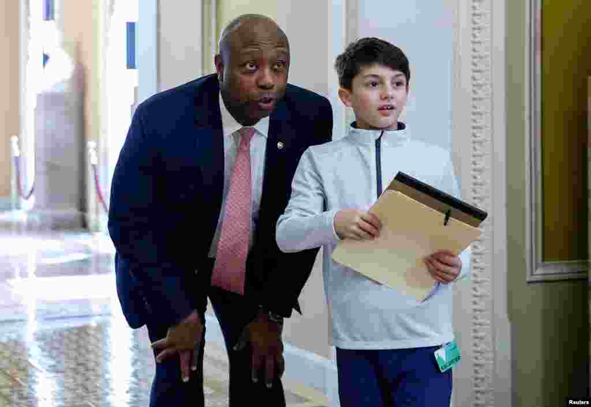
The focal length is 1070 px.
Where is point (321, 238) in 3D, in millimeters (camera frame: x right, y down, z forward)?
(64, 87, 2635)

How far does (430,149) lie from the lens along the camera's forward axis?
2.81 m

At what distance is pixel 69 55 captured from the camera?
1576cm

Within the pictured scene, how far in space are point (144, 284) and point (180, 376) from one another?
0.93ft

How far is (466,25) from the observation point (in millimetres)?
4273

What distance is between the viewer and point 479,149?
4.31 m

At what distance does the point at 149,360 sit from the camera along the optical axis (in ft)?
20.3

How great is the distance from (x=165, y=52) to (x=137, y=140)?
404cm

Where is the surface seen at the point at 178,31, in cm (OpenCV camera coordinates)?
(-73, -108, 673)

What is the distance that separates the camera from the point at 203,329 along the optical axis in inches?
118

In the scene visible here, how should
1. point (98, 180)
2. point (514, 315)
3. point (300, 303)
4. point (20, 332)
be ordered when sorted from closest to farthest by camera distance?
point (514, 315)
point (300, 303)
point (20, 332)
point (98, 180)

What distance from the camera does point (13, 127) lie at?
1936 cm

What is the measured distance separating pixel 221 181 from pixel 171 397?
62 centimetres

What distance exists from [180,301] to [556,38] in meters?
2.28

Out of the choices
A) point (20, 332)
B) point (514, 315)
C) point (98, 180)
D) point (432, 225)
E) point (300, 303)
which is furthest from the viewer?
point (98, 180)

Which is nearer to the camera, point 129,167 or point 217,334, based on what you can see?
point 129,167

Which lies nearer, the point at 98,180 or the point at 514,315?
the point at 514,315

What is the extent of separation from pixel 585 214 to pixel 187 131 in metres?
2.25

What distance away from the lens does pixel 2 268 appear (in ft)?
34.6

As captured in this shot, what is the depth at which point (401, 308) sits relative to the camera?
275 centimetres

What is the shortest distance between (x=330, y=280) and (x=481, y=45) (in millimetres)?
1795

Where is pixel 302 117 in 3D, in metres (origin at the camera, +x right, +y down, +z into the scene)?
(0.02, -0.24, 2.96)

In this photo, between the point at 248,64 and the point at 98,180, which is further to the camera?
the point at 98,180
